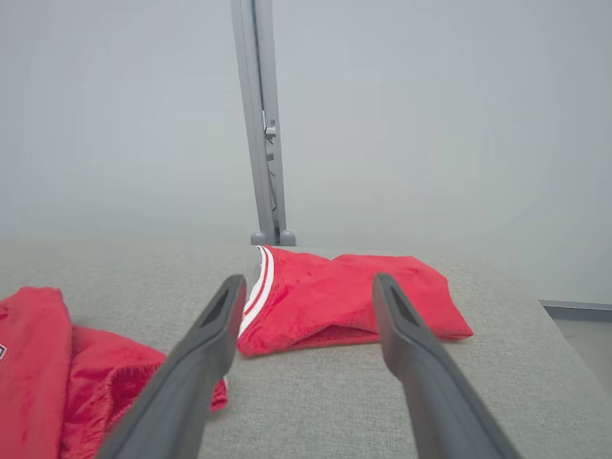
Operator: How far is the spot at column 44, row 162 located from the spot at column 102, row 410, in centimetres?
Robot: Close to 85.4 centimetres.
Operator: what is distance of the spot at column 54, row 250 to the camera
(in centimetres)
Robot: Somewhere near 48.0 centimetres.
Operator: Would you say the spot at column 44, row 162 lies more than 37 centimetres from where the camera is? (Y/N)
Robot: Y
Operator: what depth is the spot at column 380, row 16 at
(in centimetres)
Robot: It's 60.0 centimetres away.
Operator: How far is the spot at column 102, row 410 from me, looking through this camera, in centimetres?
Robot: Around 18.8 centimetres.
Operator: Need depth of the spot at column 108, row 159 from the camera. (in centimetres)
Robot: The depth is 76.6 centimetres.
